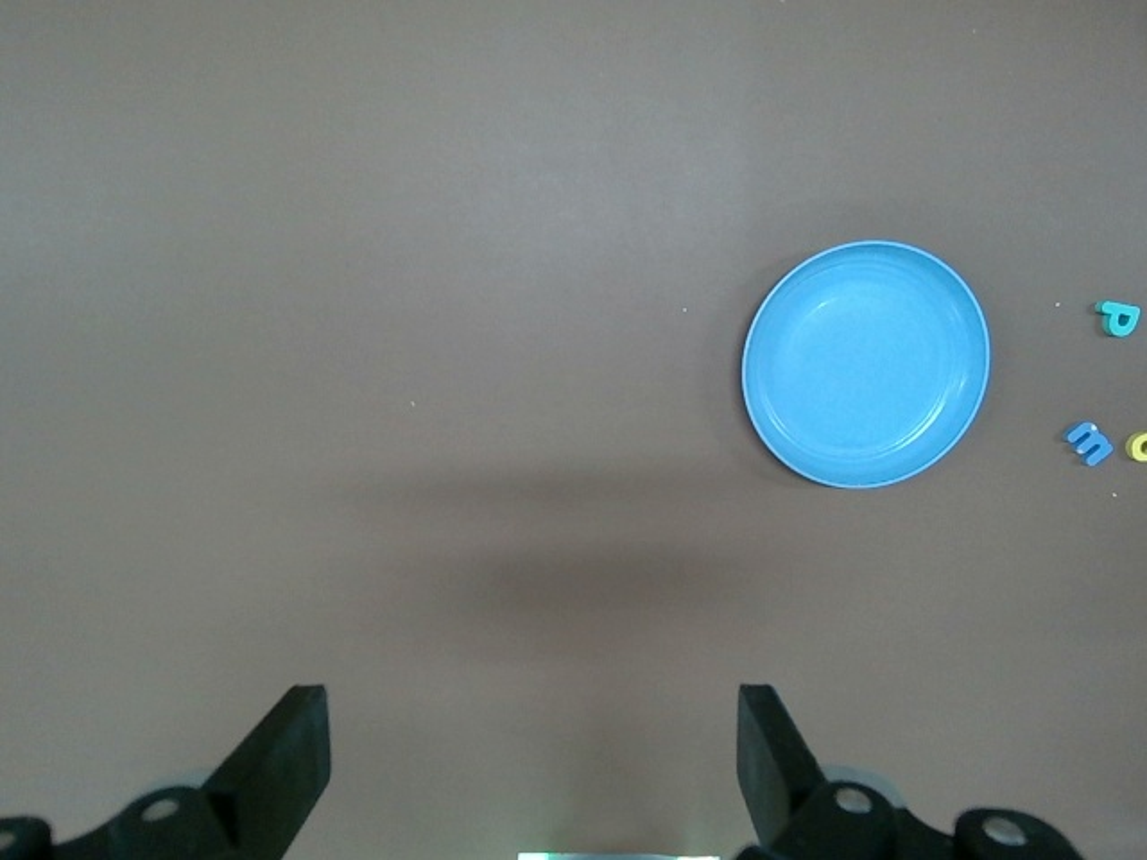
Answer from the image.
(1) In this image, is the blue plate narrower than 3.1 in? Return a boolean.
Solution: false
